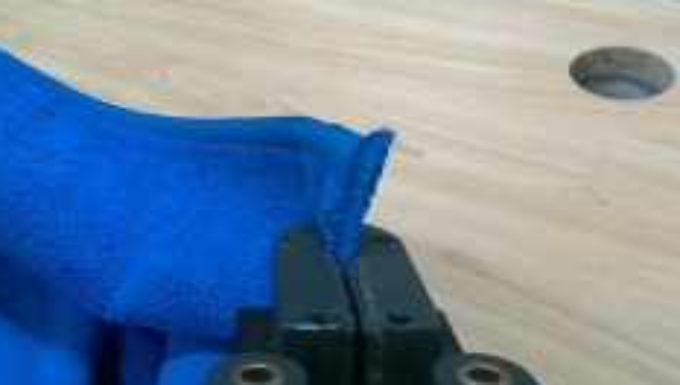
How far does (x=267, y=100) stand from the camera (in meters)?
0.363

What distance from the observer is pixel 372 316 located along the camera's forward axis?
8.1 cm

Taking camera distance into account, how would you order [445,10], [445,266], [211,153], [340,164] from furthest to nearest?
[445,10] → [445,266] → [211,153] → [340,164]

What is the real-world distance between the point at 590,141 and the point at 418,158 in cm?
8.0

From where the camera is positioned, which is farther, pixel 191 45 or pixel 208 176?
pixel 191 45

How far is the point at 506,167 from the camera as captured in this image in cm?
30.5

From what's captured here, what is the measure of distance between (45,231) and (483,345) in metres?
0.156

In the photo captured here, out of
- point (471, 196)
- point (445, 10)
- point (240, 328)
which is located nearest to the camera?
point (240, 328)

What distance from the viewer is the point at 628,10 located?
0.396 m

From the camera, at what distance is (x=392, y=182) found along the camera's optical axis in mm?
304

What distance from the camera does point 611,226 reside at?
0.273 meters

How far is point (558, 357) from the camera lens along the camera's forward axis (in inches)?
9.05

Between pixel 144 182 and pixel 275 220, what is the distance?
0.145 ft

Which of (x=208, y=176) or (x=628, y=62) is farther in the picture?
(x=628, y=62)

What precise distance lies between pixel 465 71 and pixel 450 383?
31.4 cm

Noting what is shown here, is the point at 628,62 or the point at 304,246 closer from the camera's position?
the point at 304,246

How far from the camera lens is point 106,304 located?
0.160m

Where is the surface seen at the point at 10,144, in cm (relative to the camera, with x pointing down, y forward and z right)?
(-1.4, 17.5, -9.5)

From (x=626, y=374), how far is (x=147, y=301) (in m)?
0.165

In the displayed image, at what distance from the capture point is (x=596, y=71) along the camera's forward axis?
0.355 m

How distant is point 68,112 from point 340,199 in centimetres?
10.5

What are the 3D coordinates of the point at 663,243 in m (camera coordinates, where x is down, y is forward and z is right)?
(0.021, 0.264, 0.128)

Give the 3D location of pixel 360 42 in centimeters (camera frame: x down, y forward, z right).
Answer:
(-9.2, 39.9, 1.1)
